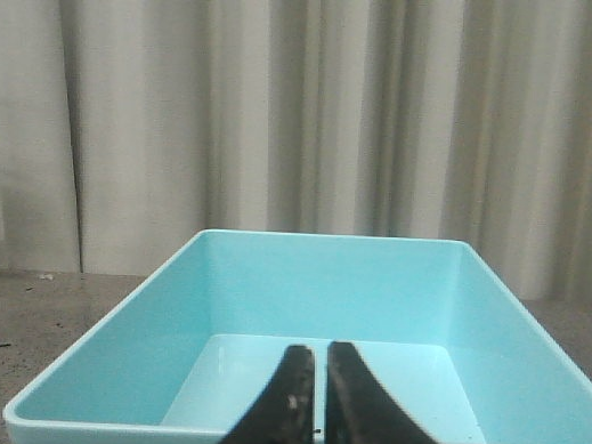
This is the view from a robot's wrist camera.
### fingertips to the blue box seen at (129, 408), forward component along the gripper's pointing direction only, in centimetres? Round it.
18 centimetres along the approach axis.

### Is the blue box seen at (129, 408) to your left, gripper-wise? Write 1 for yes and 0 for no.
1

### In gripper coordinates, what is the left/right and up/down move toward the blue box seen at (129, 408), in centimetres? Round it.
Move 11 centimetres left and 13 centimetres down.

